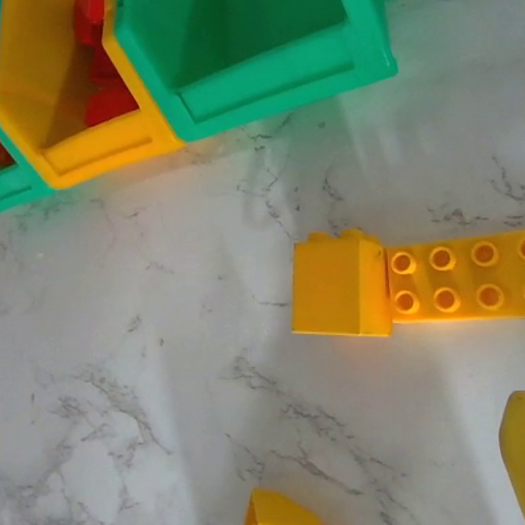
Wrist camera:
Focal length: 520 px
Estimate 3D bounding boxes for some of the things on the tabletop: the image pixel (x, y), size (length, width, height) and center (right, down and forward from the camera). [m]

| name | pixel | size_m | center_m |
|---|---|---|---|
| yellow toy block | [339, 285] | [0.041, 0.033, 0.032] | [0.037, 0.010, 0.226] |

